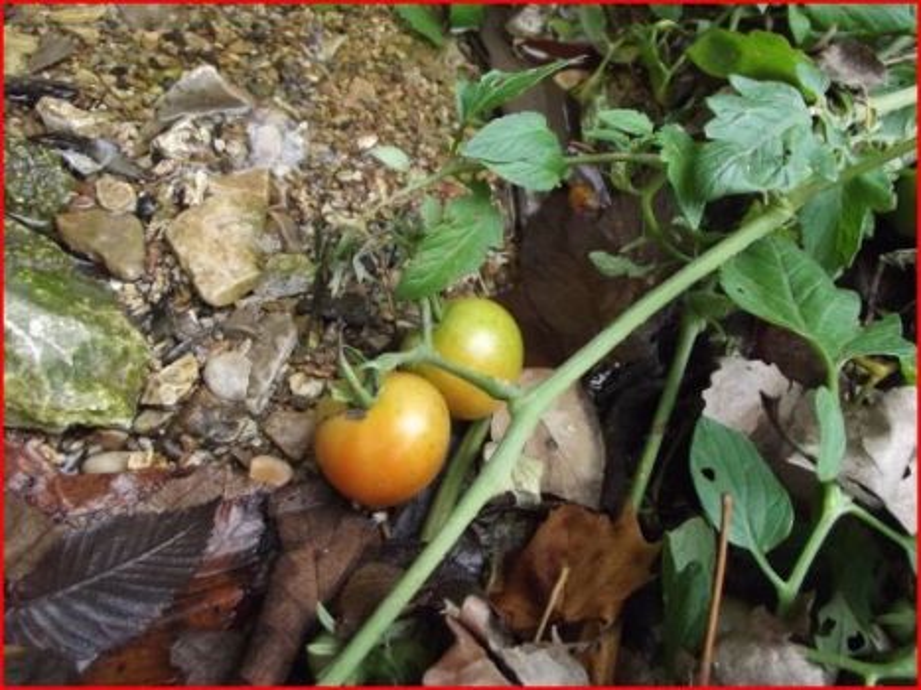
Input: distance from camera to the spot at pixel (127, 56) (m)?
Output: ~0.475 m.
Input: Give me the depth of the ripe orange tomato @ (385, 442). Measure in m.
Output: ~0.409 m.
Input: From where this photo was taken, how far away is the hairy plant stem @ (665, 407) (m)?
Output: ~0.436 m.
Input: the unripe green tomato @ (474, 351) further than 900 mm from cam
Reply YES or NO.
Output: NO.
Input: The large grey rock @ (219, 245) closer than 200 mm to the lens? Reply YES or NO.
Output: NO.
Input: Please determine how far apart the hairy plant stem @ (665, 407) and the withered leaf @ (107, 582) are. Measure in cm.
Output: ~14.1 cm.
